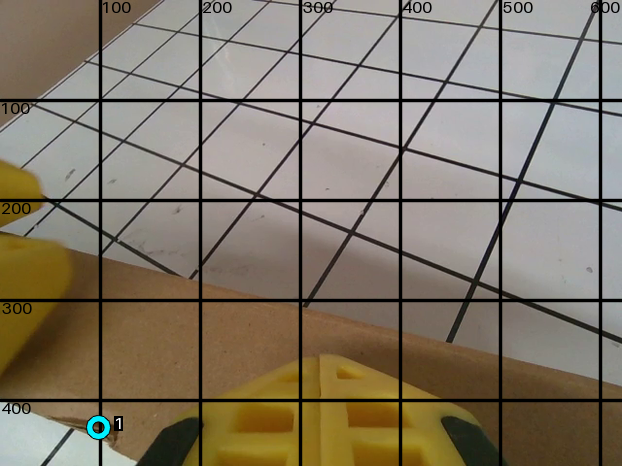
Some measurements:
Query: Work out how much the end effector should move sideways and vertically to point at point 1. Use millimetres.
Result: 61 millimetres to the left, 23 millimetres down
